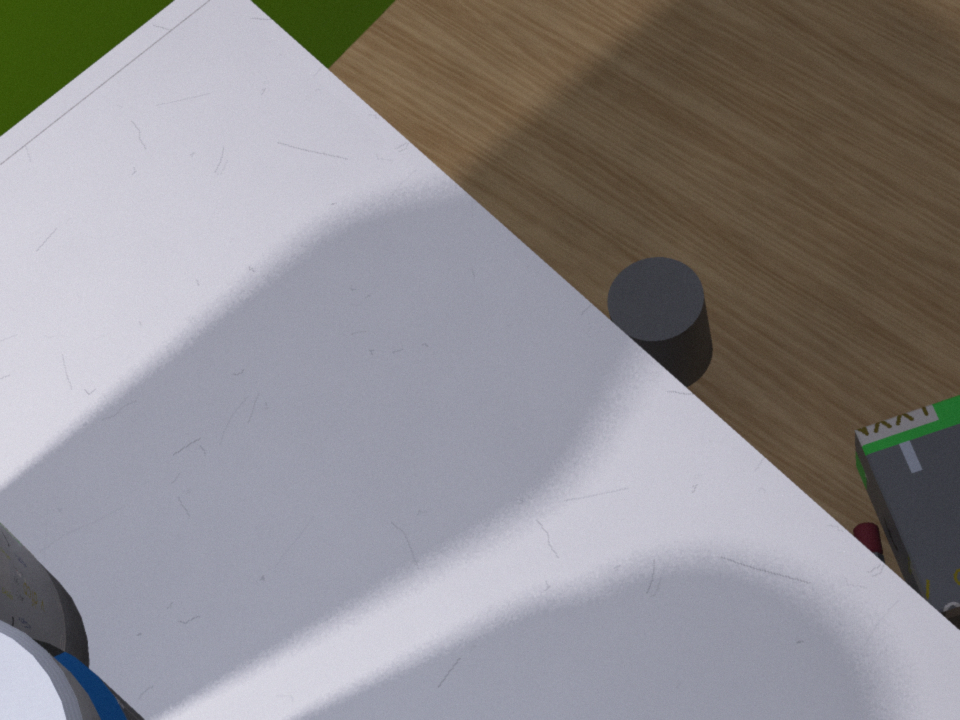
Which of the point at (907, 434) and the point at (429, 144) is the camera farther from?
The point at (429, 144)

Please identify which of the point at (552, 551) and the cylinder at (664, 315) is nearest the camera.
The point at (552, 551)

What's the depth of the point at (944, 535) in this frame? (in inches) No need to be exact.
25 inches

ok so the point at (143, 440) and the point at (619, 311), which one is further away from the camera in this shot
The point at (619, 311)

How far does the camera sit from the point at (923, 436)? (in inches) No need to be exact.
26 inches

